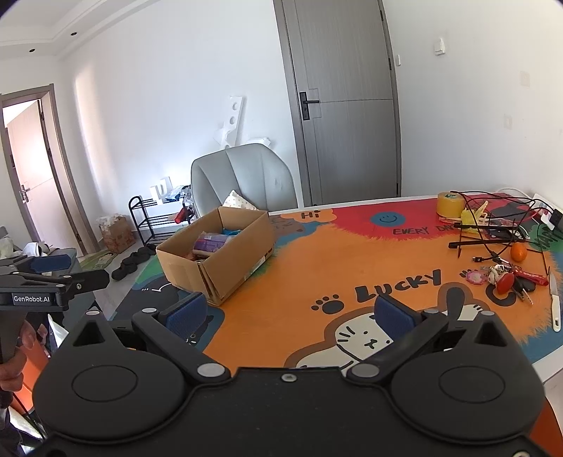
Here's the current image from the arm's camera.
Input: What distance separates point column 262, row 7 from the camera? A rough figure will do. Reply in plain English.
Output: Roughly 1.5 metres.
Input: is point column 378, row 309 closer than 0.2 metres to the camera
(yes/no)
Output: Yes
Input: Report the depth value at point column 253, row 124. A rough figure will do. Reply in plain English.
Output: Close to 2.0 metres.
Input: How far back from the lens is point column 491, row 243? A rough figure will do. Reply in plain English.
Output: Point column 491, row 243 sits about 0.5 metres away.
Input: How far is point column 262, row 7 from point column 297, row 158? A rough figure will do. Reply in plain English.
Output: Estimated: 1.3 metres.
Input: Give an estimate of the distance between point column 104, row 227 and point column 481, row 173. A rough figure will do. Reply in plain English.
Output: Around 3.0 metres.
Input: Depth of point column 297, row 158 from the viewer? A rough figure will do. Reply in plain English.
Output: That's 2.1 metres.
